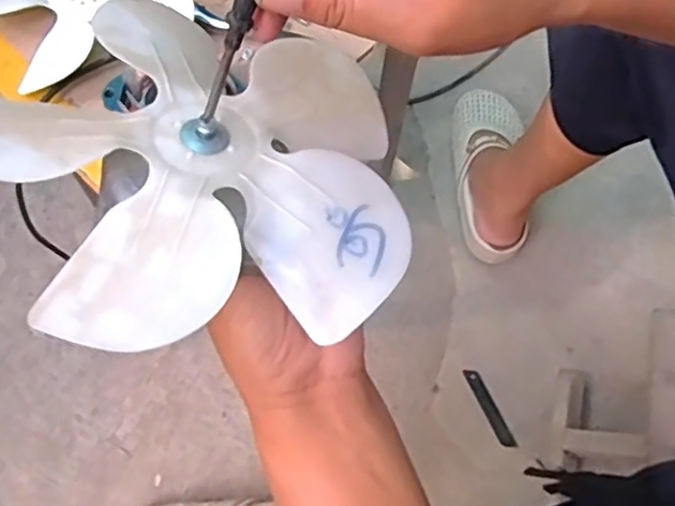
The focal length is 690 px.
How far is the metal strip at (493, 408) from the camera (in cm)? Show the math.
Edges: (468, 369), (511, 448)
Actual size ≈ 11.0 cm
Size in pixels = √((511 − 468)² + (448 − 369)²) = 90 px
Distance from the camera = focal length × actual size ÷ size in pixels = 690 × 11.0 ÷ 90 = 84.3 cm
